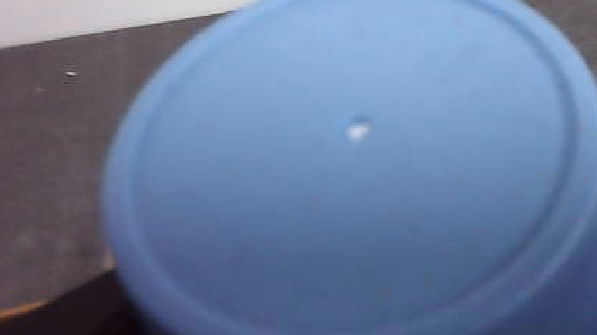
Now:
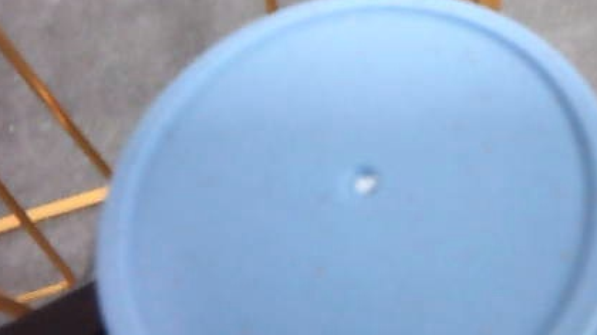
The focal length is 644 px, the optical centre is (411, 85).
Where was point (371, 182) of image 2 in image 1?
moved
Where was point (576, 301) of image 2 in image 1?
moved
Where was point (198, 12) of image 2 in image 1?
hidden
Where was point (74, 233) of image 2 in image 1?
out of view
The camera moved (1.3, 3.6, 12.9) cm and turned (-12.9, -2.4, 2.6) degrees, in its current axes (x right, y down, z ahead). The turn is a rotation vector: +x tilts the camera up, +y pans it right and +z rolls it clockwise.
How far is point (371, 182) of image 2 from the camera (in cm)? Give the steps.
Same point in image 1: it moved, so can't triangulate
Estimated depth ≈ 7.5 cm
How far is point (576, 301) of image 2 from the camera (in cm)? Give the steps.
Same point in image 1: it moved, so can't triangulate
Estimated depth ≈ 6.6 cm
